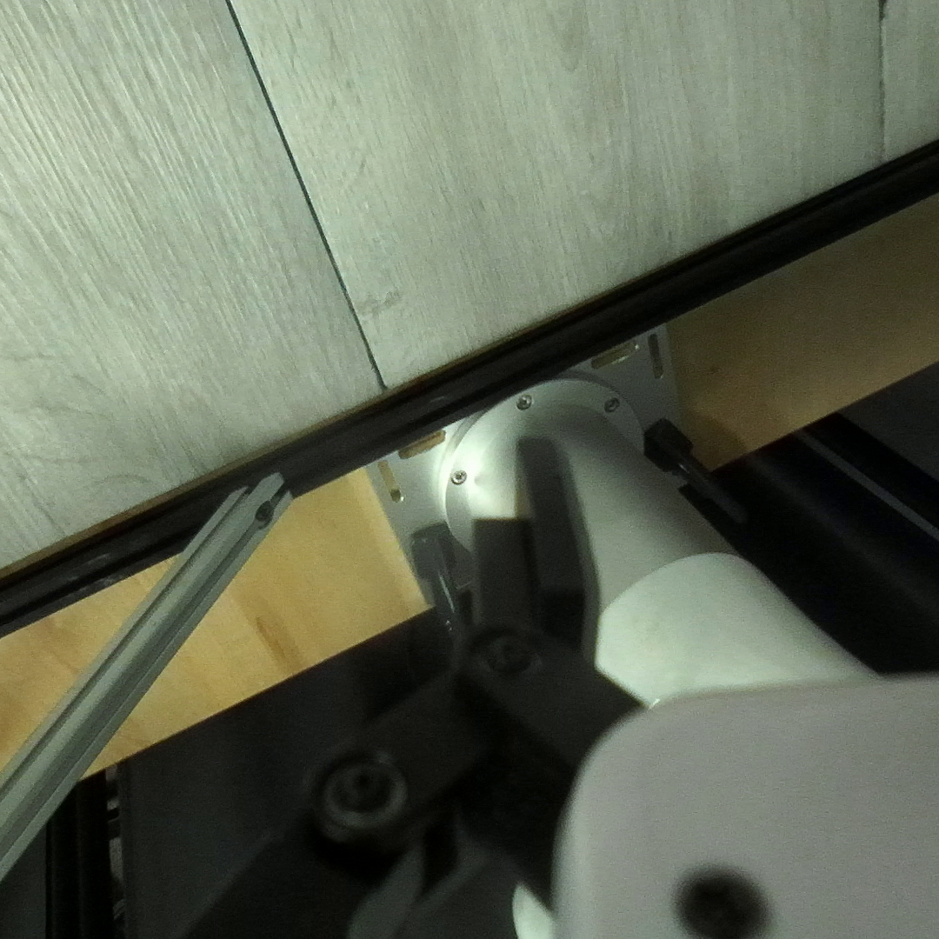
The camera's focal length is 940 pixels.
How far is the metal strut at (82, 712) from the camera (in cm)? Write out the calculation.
Physical size ~ 2.6 cm
Endpoints: (63, 697), (112, 738)
Size in pixels = sqrt((112 - 63)**2 + (738 - 697)**2) = 64 px
Distance = focal length * physical size / size in pixels = 940 * 2.6 / 64 = 38.2 cm
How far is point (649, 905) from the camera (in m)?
0.069
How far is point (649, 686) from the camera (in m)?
0.387
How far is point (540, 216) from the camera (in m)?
0.469
